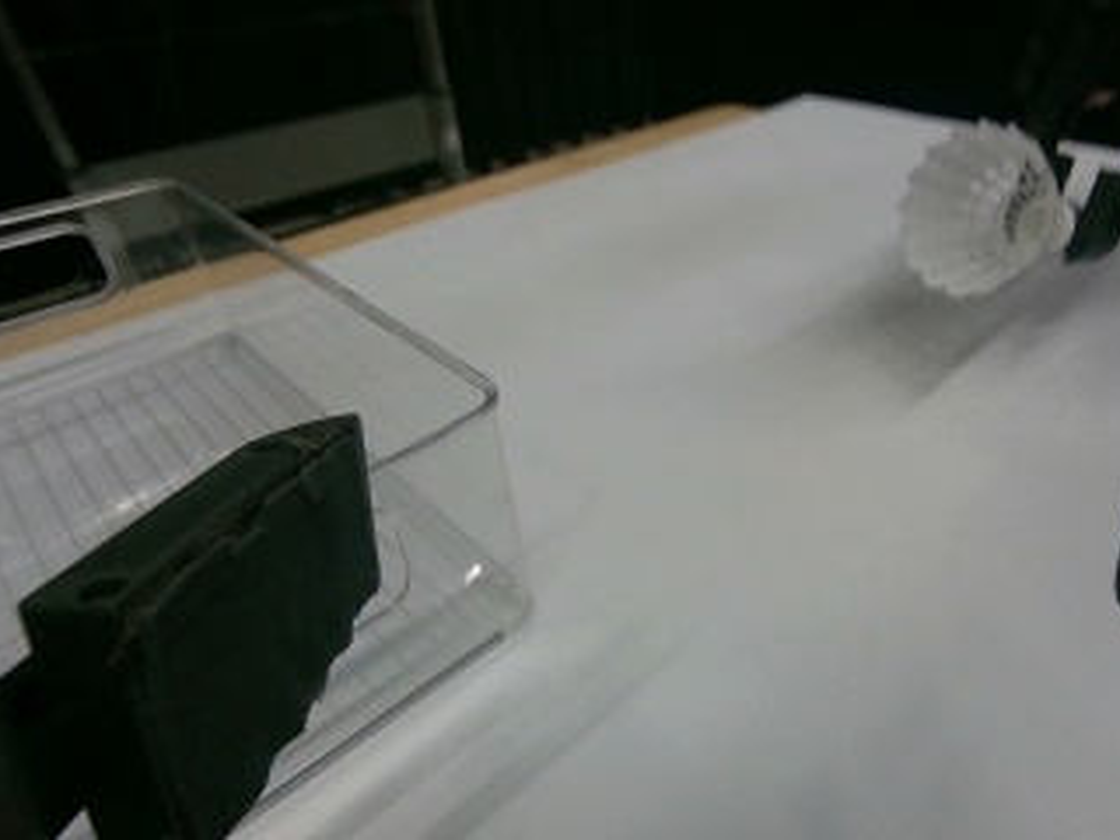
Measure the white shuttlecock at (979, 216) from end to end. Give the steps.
Real span ~ 5.7 cm
Endpoints: (941, 146), (1012, 274)
Span in the image = sqrt((1012 - 941)**2 + (274 - 146)**2) = 146 px
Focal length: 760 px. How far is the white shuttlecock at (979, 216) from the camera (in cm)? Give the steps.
Depth = focal length * real span / span in the image = 760 * 5.7 / 146 = 29.7 cm
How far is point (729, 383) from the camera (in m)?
0.328
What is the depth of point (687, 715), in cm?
20.1
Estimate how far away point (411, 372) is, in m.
0.214
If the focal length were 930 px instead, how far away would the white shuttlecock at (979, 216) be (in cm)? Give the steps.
Depth = focal length * real span / span in the image = 930 * 5.7 / 146 = 36.3 cm
